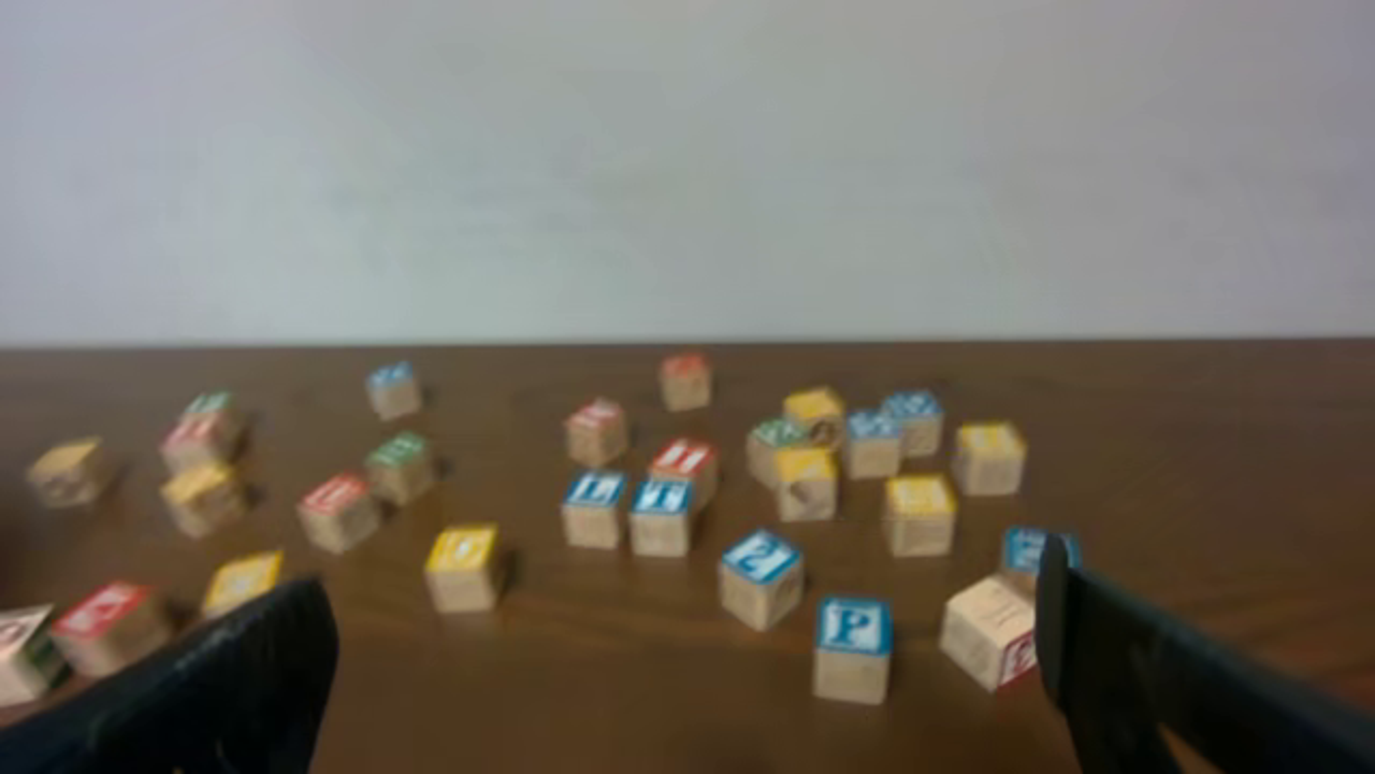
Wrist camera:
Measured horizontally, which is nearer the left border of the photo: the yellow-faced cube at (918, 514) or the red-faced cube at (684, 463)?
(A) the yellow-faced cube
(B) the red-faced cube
(B)
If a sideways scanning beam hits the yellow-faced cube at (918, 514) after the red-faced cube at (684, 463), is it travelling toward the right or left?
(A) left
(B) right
(B)
